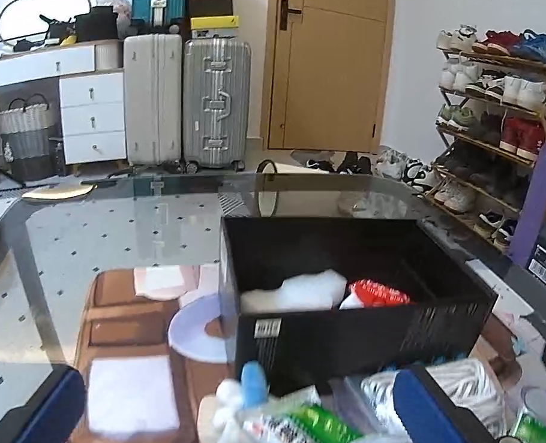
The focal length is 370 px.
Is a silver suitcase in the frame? Yes.
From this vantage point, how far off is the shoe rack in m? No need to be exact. About 1.5 m.
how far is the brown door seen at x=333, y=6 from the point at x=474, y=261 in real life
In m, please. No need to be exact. About 2.3 m.
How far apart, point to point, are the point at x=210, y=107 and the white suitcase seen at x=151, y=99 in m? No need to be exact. About 0.3 m.
